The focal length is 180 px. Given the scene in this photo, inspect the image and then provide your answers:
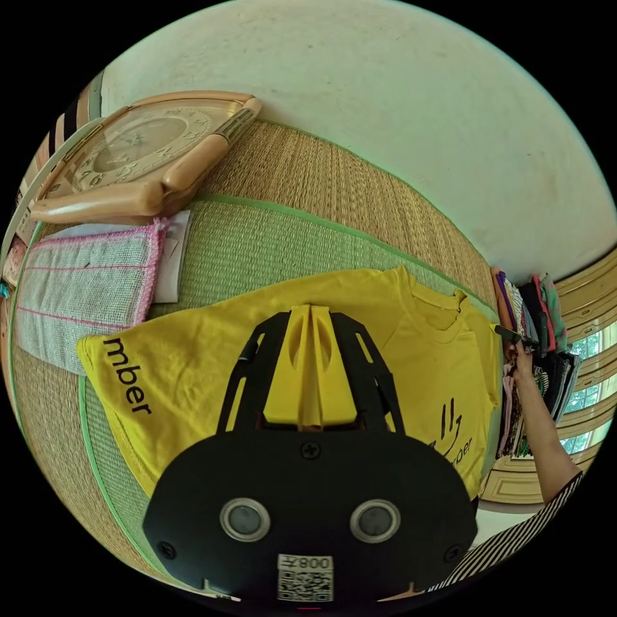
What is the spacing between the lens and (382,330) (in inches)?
8.06

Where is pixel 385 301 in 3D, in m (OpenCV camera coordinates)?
(0.094, -0.015, 0.216)

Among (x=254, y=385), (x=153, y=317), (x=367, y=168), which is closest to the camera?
(x=254, y=385)

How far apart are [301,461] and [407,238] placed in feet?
1.144

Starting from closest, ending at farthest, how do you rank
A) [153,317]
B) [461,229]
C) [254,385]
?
[254,385]
[153,317]
[461,229]

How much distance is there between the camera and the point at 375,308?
0.208m

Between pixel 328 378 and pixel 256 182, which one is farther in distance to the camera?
pixel 256 182

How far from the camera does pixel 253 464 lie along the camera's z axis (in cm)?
4.2

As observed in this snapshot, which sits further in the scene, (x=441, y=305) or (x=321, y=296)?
(x=441, y=305)

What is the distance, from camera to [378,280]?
21.9 cm

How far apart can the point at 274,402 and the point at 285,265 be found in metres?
0.144

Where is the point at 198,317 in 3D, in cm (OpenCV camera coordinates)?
(-9.3, 0.3, 13.5)

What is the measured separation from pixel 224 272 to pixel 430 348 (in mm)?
288

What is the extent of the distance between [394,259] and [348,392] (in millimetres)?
240

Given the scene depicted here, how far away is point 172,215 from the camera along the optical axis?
0.450 ft

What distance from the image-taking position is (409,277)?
24.9 cm

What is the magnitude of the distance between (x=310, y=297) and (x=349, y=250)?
90mm

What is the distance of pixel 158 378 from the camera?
0.109 m

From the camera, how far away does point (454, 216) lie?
15.83 inches

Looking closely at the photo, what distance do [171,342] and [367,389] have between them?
0.143 m

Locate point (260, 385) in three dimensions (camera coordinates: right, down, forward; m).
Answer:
(-0.021, 0.030, 0.072)

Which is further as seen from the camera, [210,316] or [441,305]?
[441,305]

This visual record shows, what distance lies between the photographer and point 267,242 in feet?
0.590
